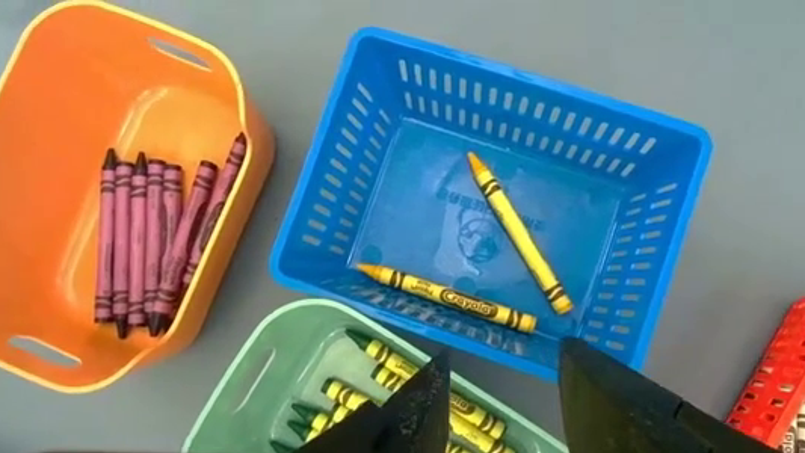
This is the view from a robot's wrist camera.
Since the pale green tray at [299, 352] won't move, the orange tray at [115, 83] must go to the right in the image to meet it.
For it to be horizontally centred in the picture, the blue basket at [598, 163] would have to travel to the left.
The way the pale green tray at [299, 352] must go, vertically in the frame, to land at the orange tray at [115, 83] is up.
